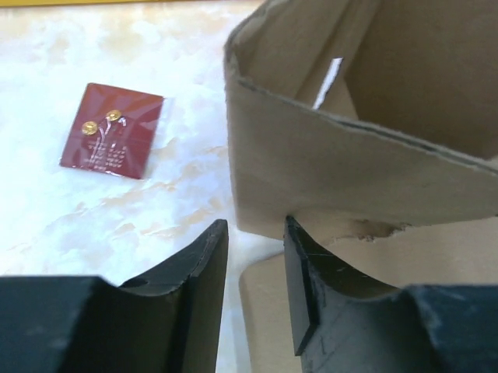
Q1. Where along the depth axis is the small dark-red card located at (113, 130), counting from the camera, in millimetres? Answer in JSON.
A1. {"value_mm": 224}

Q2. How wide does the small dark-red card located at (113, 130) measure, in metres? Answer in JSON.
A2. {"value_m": 0.060}

